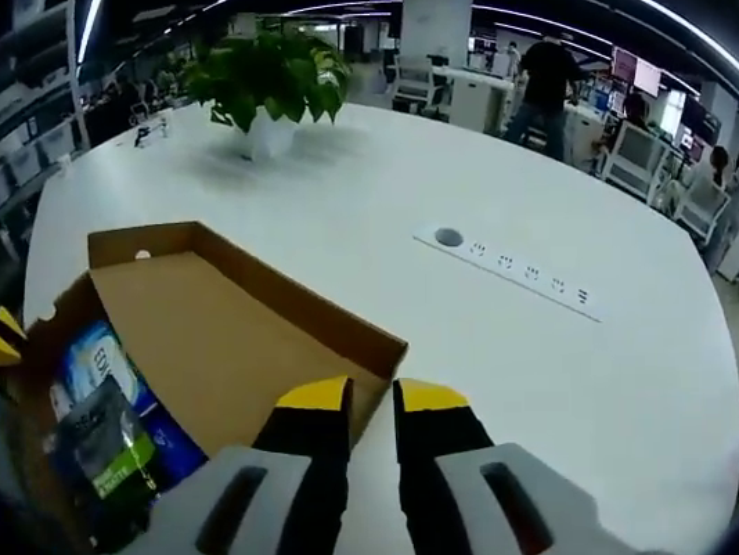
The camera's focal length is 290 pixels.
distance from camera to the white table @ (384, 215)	43.9 cm.
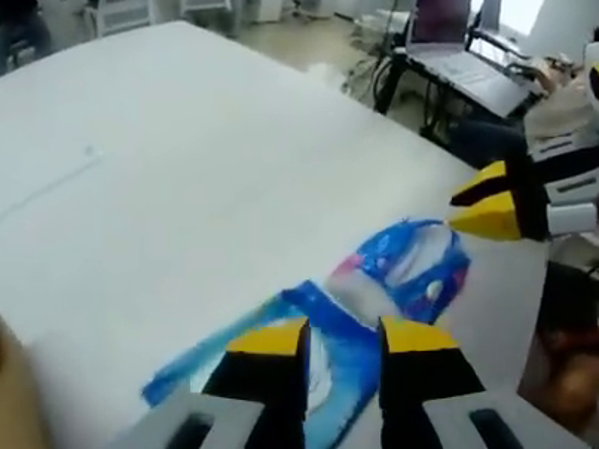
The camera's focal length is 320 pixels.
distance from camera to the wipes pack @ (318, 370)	22.0 cm.
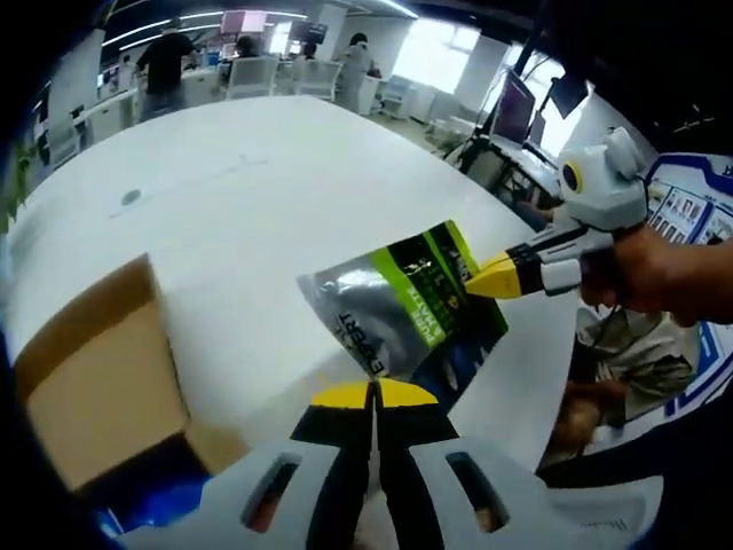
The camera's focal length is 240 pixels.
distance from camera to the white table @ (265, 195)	29.0 cm.
